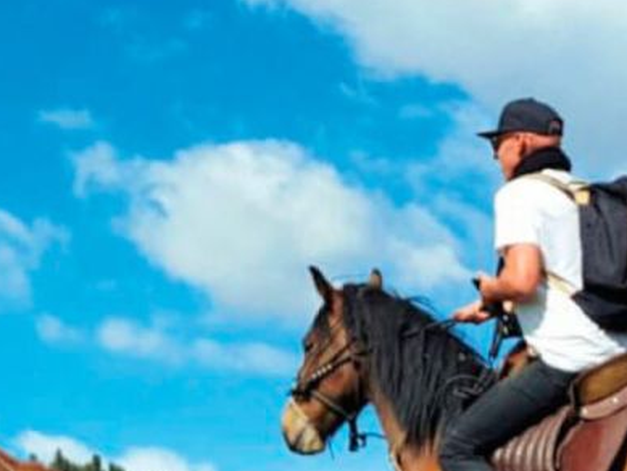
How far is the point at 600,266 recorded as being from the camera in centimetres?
769

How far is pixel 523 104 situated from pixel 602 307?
1.34 metres

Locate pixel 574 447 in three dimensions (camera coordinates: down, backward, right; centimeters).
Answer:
(110, -755, 134)

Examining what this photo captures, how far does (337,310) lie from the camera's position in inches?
364

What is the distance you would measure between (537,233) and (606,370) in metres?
0.80

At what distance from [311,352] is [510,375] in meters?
1.64

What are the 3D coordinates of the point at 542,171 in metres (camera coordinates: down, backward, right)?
(-0.34, -8.05, 1.24)

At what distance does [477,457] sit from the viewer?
7.94m

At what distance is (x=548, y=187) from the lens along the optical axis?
25.7 feet

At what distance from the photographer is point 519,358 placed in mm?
8294

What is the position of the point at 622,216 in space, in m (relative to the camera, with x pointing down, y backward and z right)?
(-0.09, -7.71, 1.61)

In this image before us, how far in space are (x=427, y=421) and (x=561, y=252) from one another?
1.61m

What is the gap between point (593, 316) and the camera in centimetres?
779

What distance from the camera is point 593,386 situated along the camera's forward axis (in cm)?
763

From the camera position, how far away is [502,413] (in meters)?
7.86

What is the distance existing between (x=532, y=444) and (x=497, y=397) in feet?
1.11

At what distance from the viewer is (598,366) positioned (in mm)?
7631
